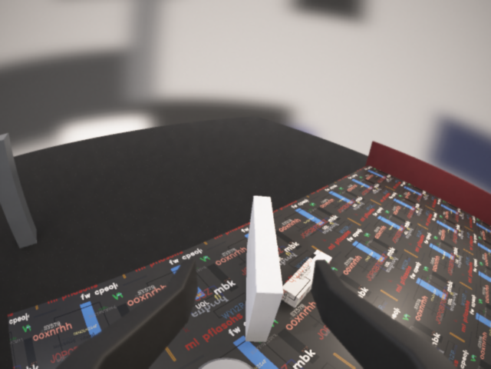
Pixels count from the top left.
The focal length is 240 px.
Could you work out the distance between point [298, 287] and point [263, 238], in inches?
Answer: 5
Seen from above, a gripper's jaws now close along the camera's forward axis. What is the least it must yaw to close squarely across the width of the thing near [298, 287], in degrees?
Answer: 49
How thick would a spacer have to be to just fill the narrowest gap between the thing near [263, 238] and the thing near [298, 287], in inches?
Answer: 1
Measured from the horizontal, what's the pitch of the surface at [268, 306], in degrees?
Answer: 90
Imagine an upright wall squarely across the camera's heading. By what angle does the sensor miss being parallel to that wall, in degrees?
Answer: 27
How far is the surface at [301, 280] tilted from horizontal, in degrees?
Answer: 0
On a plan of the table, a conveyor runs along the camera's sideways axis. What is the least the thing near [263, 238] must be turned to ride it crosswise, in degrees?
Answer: 2
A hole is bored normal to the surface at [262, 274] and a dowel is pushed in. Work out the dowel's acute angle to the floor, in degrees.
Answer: 90
